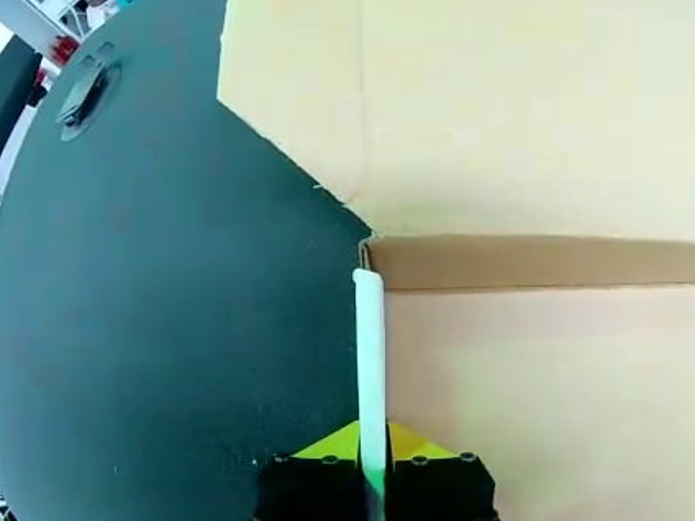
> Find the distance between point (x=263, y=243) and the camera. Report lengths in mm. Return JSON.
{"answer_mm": 142}
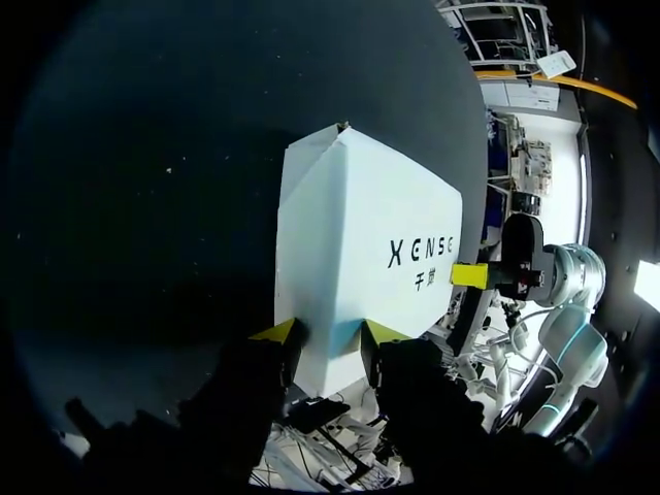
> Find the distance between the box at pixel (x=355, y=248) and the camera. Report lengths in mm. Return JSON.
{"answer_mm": 93}
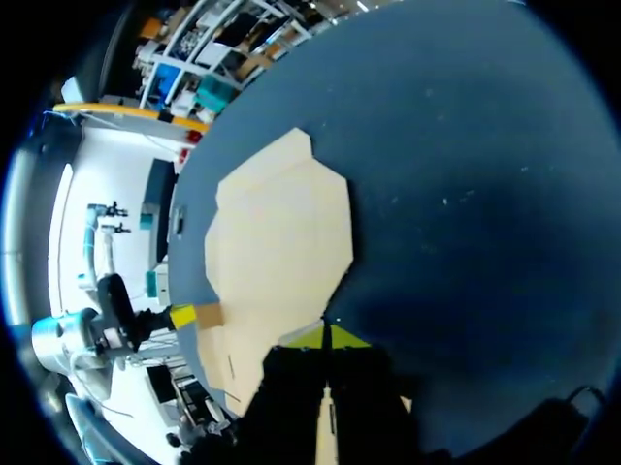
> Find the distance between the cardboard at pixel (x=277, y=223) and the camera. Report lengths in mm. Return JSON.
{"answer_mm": 190}
